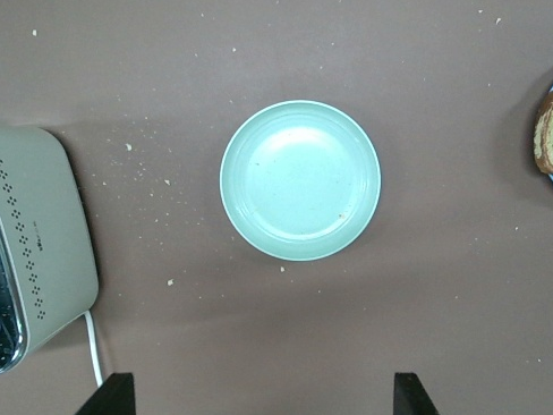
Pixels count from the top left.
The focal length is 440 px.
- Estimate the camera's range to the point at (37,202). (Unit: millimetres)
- That's 474 millimetres.
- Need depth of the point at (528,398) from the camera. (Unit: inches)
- It's roughly 23.2 inches from the lens.
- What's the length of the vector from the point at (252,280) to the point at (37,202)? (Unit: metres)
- Estimated: 0.268 metres.
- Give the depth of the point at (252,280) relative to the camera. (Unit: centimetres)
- It's 58.4 centimetres away.
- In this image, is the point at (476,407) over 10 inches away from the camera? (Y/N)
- Y.
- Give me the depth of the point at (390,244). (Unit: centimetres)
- 56.8 centimetres.
